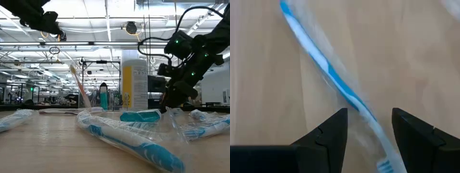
(1) How far does the camera sit from the blue-and-white wrapped toothbrush near (327, 72)?
Solution: 12.6 centimeters.
(2) From the blue-and-white wrapped toothbrush near (327, 72), how far is the point at (329, 141)?
Solution: 7.3 centimeters.
(3) From the camera, how far is the point at (370, 122)?
Solution: 11.8 centimeters.
